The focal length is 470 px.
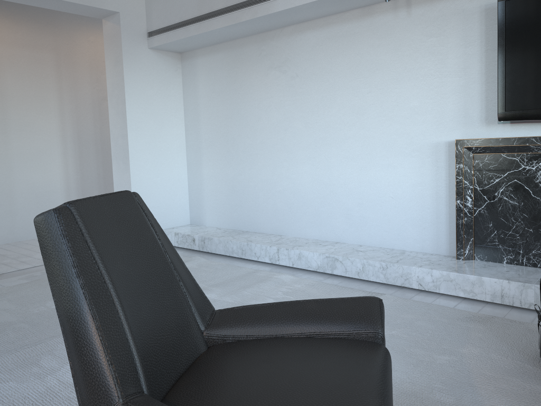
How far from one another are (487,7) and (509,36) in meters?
0.29

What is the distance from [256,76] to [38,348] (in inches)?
107

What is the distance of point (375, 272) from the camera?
9.99 feet

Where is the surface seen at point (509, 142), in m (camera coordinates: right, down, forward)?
(1.40, -0.24, 2.74)

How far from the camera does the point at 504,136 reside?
9.27 feet

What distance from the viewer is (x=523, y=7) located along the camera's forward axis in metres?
2.59

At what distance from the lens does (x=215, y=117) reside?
4.46m

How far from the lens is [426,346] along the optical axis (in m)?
2.11

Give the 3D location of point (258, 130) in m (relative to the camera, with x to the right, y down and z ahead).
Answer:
(-0.10, -0.47, 4.12)

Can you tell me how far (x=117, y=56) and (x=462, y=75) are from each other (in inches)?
117

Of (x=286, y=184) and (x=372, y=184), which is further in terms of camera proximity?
(x=286, y=184)

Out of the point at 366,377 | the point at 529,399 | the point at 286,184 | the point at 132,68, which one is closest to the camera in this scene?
the point at 366,377

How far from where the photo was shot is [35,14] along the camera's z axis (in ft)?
17.0

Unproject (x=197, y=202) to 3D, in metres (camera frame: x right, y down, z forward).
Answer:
(-0.74, 0.19, 4.75)

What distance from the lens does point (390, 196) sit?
11.0 ft

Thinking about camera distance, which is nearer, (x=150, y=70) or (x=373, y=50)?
(x=373, y=50)

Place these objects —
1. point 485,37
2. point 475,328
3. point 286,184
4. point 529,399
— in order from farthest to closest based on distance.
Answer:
1. point 286,184
2. point 485,37
3. point 475,328
4. point 529,399

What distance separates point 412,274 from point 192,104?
110 inches

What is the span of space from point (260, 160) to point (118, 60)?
161 centimetres

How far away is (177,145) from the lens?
4712mm

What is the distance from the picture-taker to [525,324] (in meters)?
2.30

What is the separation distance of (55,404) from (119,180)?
2.91 metres

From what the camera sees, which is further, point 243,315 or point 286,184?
point 286,184
